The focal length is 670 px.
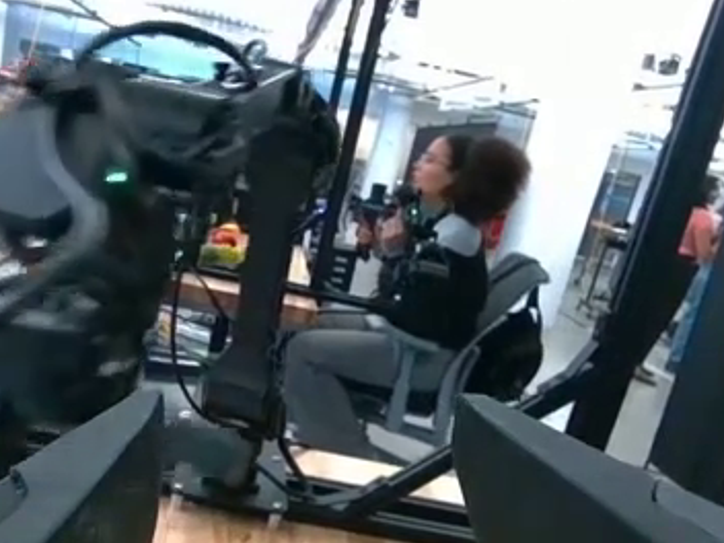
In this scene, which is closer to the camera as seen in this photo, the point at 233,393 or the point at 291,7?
the point at 233,393

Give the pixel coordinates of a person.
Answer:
(435, 286)

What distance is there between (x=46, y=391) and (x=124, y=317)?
5.5cm

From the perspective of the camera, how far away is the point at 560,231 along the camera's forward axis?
4.87 meters

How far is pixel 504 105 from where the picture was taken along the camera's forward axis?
491.7cm

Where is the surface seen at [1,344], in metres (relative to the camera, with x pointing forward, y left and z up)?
(0.312, 0.182, -0.036)

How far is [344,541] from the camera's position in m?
0.69

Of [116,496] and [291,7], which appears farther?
[291,7]

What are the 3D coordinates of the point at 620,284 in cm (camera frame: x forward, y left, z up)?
(70.9, -25.3, -1.5)

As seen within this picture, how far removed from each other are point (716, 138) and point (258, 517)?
57.7 centimetres

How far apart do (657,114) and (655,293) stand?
4657 millimetres

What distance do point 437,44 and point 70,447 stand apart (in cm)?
510.0

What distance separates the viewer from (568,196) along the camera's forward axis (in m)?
4.82

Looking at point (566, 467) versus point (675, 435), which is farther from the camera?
point (675, 435)

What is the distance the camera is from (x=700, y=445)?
3067 millimetres

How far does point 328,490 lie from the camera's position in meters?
0.75

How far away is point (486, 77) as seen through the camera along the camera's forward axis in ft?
15.92

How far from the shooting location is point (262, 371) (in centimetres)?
65.2
